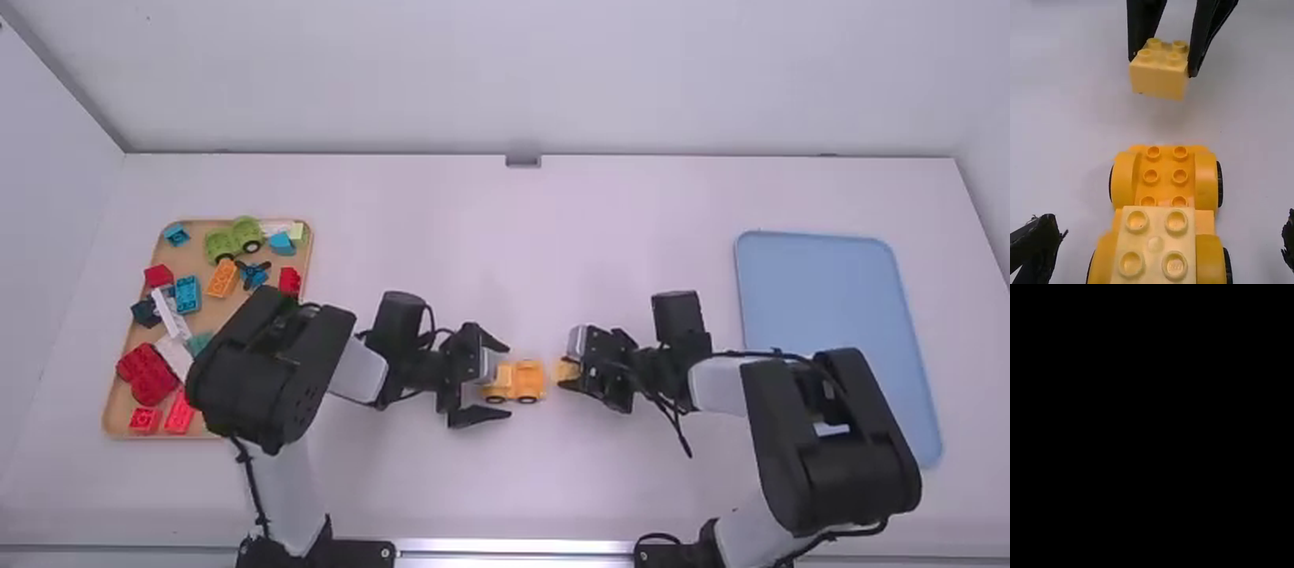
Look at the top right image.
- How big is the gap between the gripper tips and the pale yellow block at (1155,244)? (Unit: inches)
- 0.3 inches
